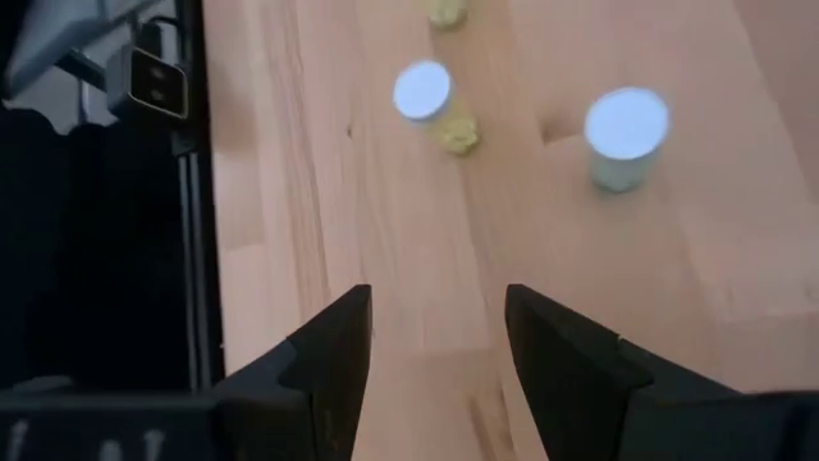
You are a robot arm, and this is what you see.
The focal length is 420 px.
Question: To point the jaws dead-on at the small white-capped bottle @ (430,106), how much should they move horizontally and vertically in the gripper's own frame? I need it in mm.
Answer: left 2 mm / up 44 mm

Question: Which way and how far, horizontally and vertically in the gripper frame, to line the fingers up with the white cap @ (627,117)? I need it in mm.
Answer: right 62 mm / up 43 mm

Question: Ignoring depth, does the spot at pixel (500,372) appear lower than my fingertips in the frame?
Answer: yes

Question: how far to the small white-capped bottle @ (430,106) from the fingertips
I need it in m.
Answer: approximately 0.091 m

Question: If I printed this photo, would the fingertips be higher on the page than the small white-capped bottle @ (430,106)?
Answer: no

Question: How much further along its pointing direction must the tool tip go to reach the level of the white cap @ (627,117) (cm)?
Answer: approximately 4.5 cm

